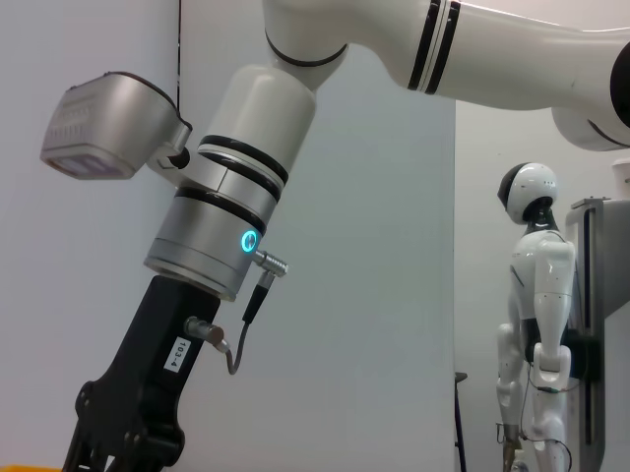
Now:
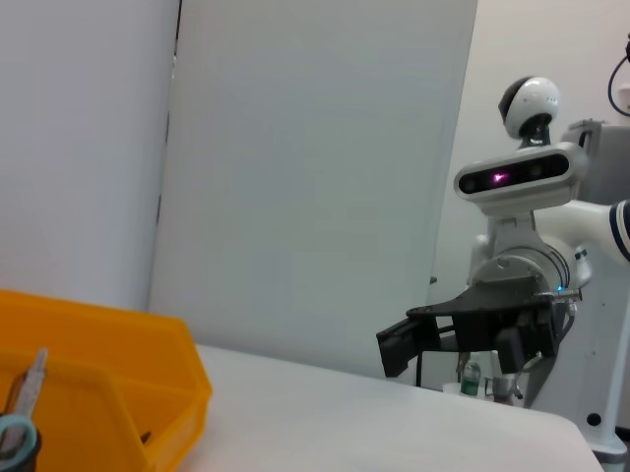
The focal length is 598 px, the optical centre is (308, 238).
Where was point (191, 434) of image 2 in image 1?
out of view
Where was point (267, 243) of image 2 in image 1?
[282, 372]
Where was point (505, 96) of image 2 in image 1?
[502, 185]
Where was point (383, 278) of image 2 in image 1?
[405, 396]
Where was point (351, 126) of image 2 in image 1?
[352, 246]
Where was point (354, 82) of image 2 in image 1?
[349, 204]
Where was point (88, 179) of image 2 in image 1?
[97, 334]
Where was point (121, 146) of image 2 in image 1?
[129, 295]
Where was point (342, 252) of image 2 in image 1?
[359, 373]
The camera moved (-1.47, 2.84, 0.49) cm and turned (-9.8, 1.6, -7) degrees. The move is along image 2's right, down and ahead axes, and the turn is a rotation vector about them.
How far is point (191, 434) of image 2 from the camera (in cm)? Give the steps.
Match in image 1: out of view, so can't triangulate
Estimated depth ≈ 49.2 cm
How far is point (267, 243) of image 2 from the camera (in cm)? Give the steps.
Match in image 1: (282, 372)
Lens distortion: small
With the camera's turn undone = (282, 372) rotated by (9.8, -1.6, 7) degrees = (256, 263)
Disparity in y = 263 − 243 = 20 px
Pixels from centre = 263 − 238 = 25 px
Depth = (focal length × move down − pixels from centre × move ahead) / disparity = (598 × 2.84 − 25 × 0.49) / 20 = (1698.32 − 12.25) / 20 = 1686.07 / 20 = 84.3 cm
